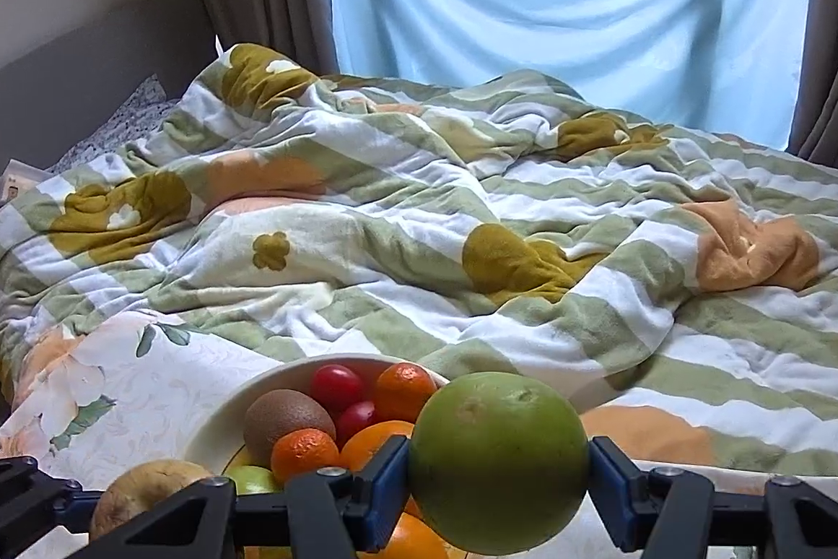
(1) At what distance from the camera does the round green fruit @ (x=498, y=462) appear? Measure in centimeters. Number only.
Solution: 11.5
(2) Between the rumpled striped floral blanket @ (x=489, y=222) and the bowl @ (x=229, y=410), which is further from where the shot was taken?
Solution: rumpled striped floral blanket
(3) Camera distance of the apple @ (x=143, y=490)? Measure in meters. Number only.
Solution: 0.157
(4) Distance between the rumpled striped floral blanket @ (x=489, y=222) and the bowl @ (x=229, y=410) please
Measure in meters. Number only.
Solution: 0.487
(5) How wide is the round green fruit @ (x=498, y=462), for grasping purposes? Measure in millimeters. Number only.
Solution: 43
